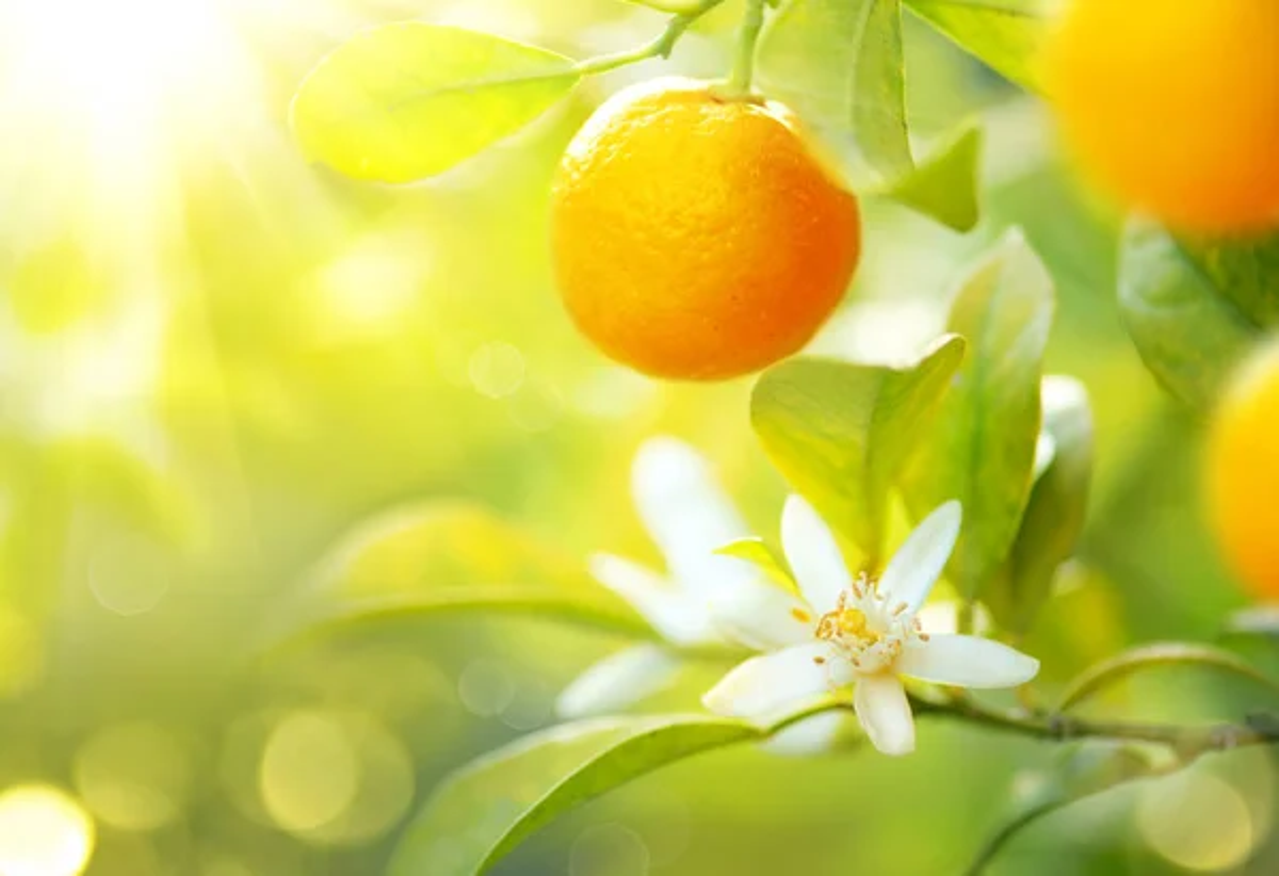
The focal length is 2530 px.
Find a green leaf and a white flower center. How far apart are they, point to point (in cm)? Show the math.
Green leaf: at (450, 574), depth ≈ 45.4 cm
White flower center: at (868, 627), depth ≈ 34.9 cm
Gap across the image ≈ 6.6 cm
Depth gap = 45.4 - 34.9 = 10.5 cm
Total distance = √(gap across the image² + depth gap²) = √(6.6² + 10.5²) = 12.4 cm
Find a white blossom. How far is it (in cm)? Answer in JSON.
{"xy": [857, 634], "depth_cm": 34.7}
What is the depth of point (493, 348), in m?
0.586
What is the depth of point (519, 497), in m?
0.629
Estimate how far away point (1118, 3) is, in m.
0.267
